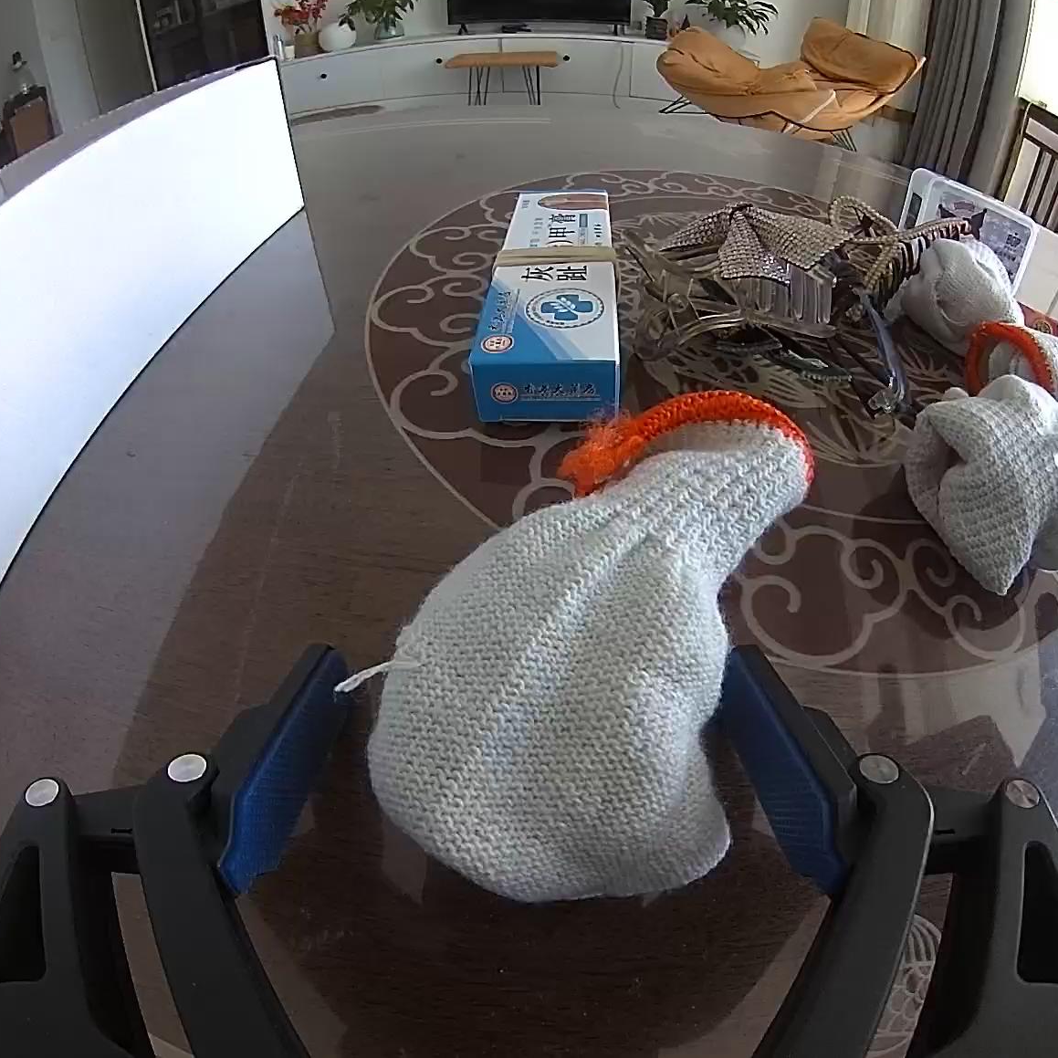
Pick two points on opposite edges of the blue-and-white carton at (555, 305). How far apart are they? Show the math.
Physical size ≈ 4.3 cm
Edges: (482, 308), (616, 303)
Size in the image = √((616 − 482)² + (308 − 303)²) = 134 px
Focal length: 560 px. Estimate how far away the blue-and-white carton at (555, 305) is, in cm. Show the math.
Depth = focal length × physical size / size in the image = 560 × 4.3 / 134 = 18.0 cm
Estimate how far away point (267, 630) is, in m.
0.14
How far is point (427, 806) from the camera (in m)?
0.08
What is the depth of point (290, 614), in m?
0.14
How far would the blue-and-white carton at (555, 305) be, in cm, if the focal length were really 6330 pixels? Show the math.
Depth = focal length × physical size / size in the image = 6330 × 4.3 / 134 = 203.1 cm
